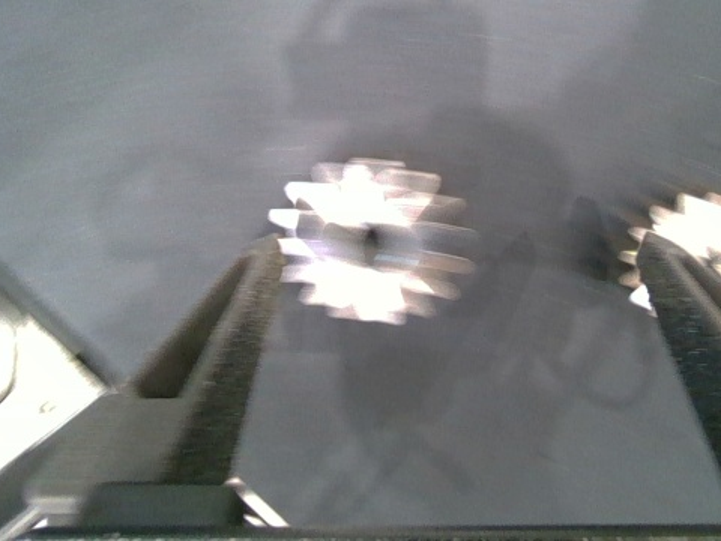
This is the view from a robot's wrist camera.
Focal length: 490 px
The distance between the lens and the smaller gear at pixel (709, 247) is 13.3 cm.
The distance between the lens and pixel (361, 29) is 14.5 cm.
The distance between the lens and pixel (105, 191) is 17.6 cm.
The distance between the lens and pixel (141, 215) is 17.7 cm.
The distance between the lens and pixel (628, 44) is 13.7 cm.
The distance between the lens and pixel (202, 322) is 9.7 cm.
